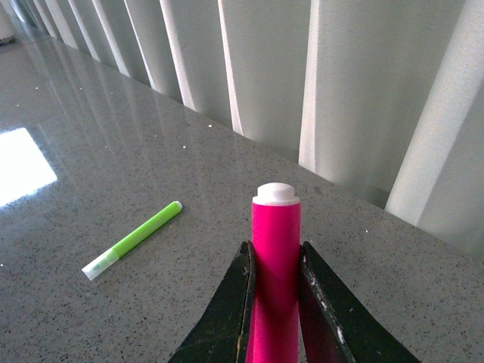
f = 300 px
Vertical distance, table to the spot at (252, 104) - 2.6 in.
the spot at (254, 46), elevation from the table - 6.1 in.
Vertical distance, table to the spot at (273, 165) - 0.0 in.
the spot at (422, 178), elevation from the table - 2.5 in.
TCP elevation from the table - 7.7 in.
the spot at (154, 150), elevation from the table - 0.0 in.
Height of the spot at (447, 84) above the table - 6.5 in.
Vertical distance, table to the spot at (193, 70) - 3.5 in.
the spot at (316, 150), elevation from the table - 1.6 in.
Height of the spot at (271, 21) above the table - 7.3 in.
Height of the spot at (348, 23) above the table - 7.8 in.
